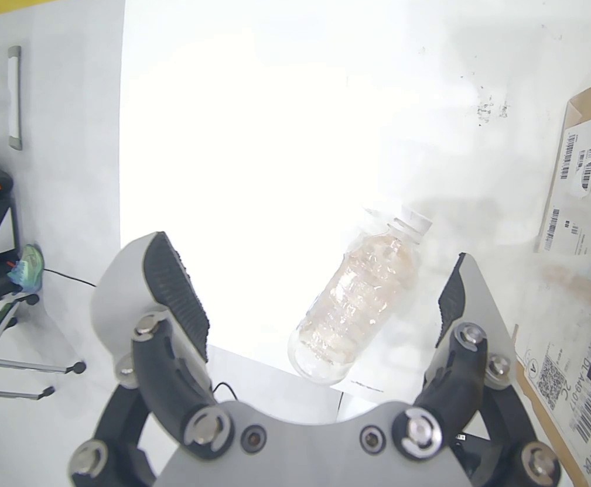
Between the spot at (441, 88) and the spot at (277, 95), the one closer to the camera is the spot at (441, 88).
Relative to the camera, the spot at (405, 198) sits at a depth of 25.5 cm.
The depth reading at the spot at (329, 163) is 27.3 cm.
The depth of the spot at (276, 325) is 33.2 cm.
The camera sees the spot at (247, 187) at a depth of 31.0 cm.
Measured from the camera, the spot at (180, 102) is 32.0 cm away.
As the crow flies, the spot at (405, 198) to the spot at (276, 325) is 20.2 cm.
